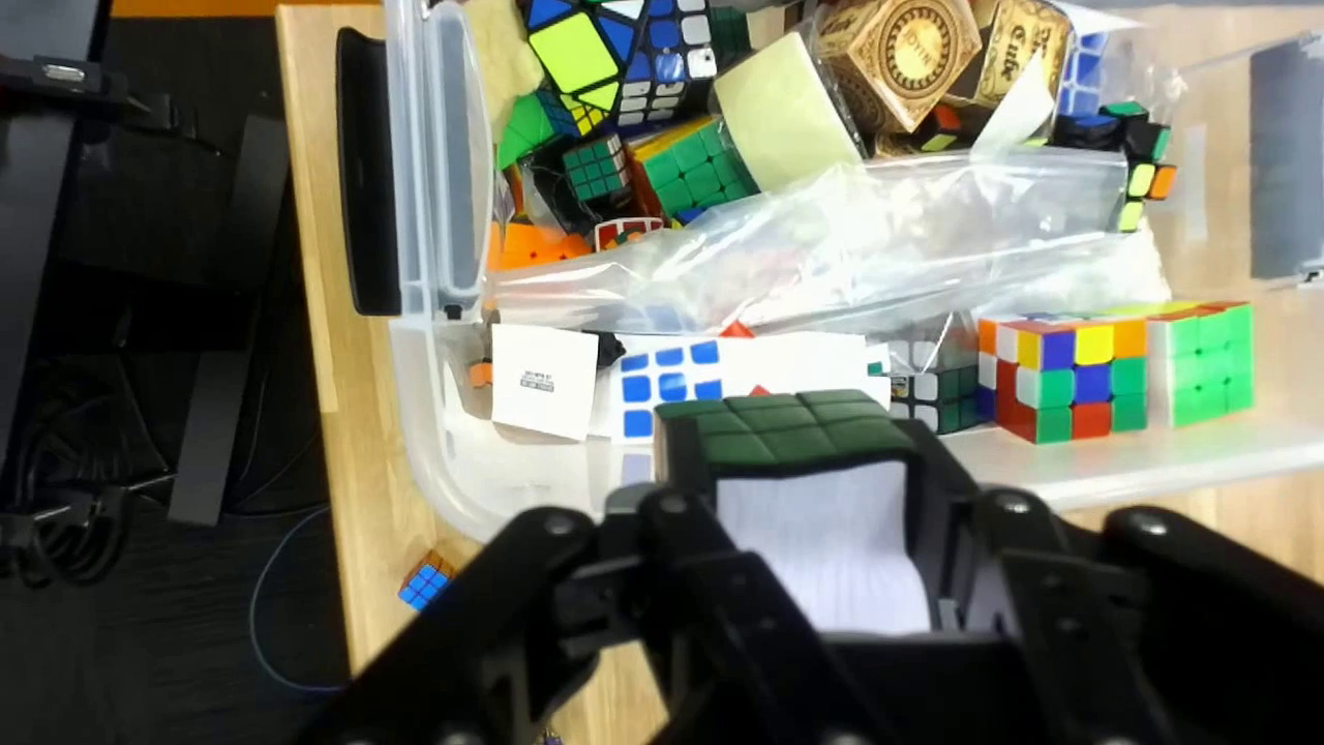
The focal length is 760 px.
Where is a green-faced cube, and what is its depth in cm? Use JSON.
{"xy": [595, 161], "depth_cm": 45.6}
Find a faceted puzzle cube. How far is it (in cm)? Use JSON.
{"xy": [1063, 368], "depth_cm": 37.2}
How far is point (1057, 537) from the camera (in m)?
0.116
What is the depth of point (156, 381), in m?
1.142
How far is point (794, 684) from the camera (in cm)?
7.7
